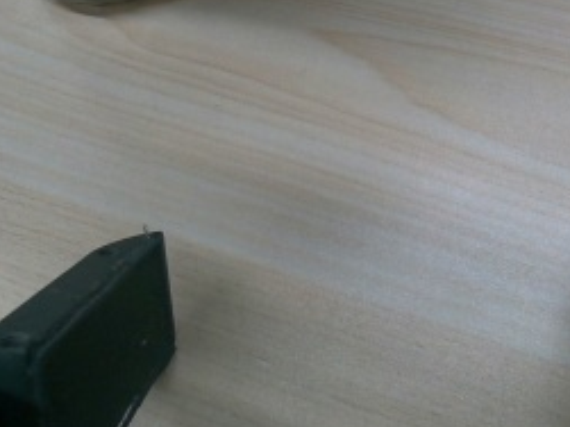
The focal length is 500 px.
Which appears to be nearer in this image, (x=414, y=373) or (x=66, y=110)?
(x=414, y=373)

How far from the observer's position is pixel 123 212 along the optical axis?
11.9 centimetres

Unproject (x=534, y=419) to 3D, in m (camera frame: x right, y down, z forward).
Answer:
(0.046, 0.038, 0.086)

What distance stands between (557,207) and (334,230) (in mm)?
51

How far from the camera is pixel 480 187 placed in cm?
11.0

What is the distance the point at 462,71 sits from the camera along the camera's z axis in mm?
127

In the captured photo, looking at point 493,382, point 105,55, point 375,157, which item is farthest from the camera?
point 105,55

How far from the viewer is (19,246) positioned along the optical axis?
4.64 inches

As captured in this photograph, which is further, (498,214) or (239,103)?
(239,103)

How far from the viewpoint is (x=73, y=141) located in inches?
5.14

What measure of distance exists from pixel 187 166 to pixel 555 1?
11.5 centimetres

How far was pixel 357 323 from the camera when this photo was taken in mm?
99

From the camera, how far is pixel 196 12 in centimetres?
14.9

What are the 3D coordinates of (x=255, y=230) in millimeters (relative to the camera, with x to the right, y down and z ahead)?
(-6, 4, 112)

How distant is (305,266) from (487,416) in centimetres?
4.6

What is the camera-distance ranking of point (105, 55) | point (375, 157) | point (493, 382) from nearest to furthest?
point (493, 382), point (375, 157), point (105, 55)

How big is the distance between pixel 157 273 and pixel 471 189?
0.233 ft

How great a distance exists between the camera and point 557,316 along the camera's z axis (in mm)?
94

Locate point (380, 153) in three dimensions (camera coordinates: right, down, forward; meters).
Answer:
(0.023, -0.015, 0.118)

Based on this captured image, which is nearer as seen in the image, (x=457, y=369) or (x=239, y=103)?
(x=457, y=369)

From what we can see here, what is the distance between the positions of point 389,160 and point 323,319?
0.042 meters

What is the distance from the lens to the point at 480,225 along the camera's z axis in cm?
10.6

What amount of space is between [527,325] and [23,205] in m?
0.115
